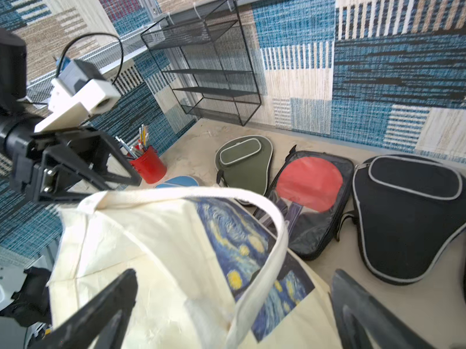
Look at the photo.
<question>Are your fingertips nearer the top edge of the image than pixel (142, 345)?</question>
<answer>Yes.</answer>
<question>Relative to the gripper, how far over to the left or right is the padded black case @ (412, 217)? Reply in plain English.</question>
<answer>Maybe 0.335 m right.</answer>
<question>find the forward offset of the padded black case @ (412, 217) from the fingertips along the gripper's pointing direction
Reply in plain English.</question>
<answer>I'd say 0.238 m.</answer>
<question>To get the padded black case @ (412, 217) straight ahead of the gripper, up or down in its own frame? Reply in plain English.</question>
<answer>It's down.</answer>
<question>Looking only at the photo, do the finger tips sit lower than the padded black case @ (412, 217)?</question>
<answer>Yes.</answer>
